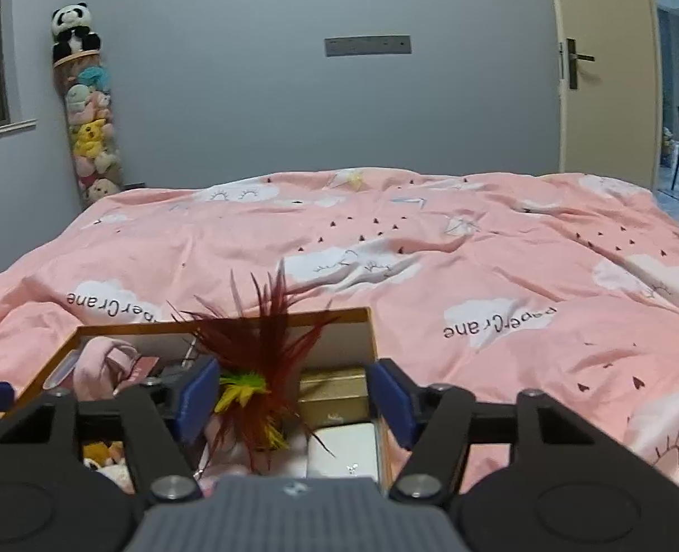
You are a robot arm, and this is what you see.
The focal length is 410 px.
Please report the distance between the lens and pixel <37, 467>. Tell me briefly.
Somewhere near 5.0 cm.
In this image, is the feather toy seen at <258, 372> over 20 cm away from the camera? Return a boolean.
true
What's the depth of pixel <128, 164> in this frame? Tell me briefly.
It's about 206.0 cm away.
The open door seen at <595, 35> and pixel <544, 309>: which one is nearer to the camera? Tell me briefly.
That's pixel <544, 309>.
